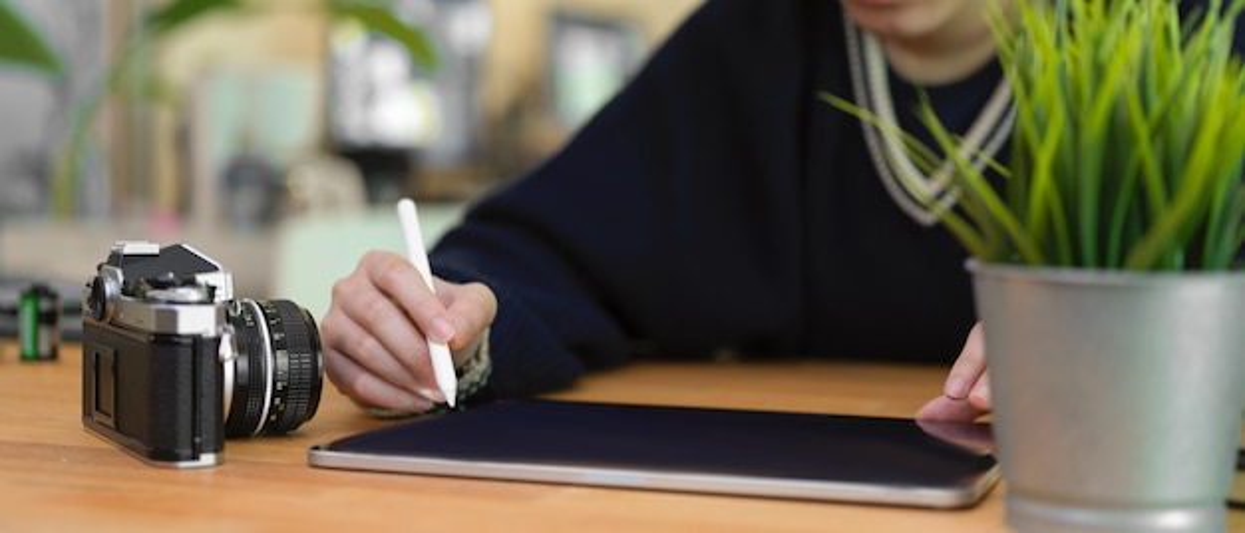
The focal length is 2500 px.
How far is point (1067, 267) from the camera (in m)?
0.945
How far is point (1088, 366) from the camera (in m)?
0.941
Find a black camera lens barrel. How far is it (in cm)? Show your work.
Location: (273, 368)
Endpoints: (265, 432), (279, 301)
Size in the image = sqrt((279 - 265)^2 + (432 - 301)^2) = 132 px
True size ≈ 6.2 cm
Distance = focal length * true size / size in the image = 2500 * 6.2 / 132 = 117.4 cm
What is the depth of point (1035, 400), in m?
0.957
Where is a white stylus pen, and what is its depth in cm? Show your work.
Location: (426, 271)
Endpoints: (404, 199), (452, 406)
Size in the image = sqrt((452 - 404)^2 + (406 - 199)^2) = 212 px
True size ≈ 10.4 cm
Distance = focal length * true size / size in the image = 2500 * 10.4 / 212 = 122.6 cm
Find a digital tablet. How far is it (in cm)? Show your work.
Location: (685, 454)
Endpoints: (315, 448), (995, 466)
Size in the image = sqrt((995 - 315)^2 + (466 - 448)^2) = 680 px
True size ≈ 30.5 cm
Distance = focal length * true size / size in the image = 2500 * 30.5 / 680 = 112.1 cm
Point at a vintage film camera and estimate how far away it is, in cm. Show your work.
Location: (189, 356)
Endpoints: (82, 321), (319, 402)
Size in the image = sqrt((319 - 82)^2 + (402 - 321)^2) = 250 px
True size ≈ 11.5 cm
Distance = focal length * true size / size in the image = 2500 * 11.5 / 250 = 115.0 cm
